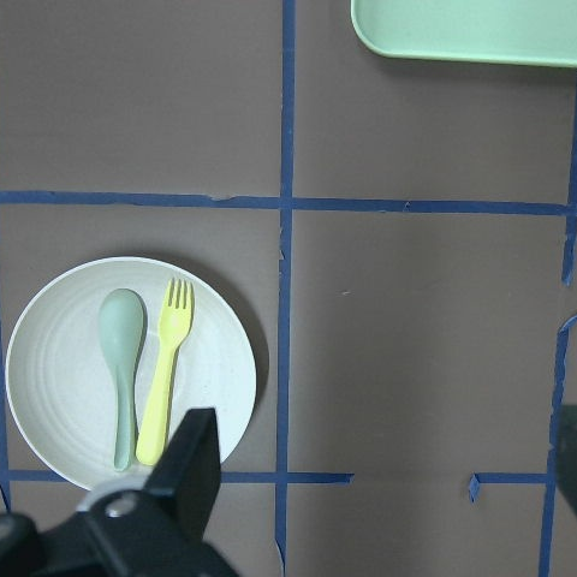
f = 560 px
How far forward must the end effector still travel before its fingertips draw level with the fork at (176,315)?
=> 29.2 cm along the approach axis.
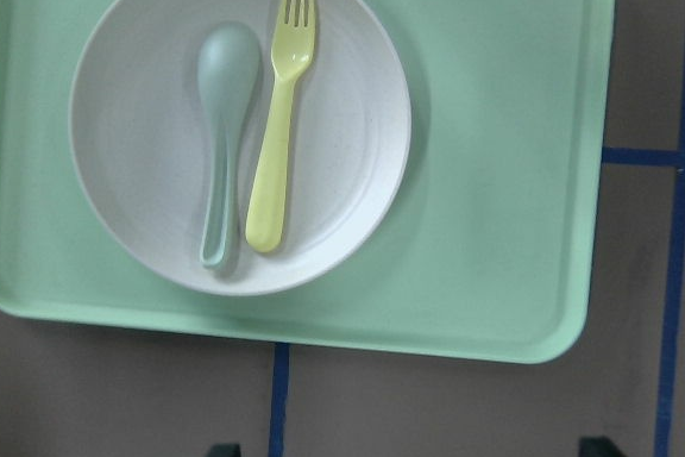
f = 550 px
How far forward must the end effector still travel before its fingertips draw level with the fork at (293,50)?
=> 18.7 cm along the approach axis.
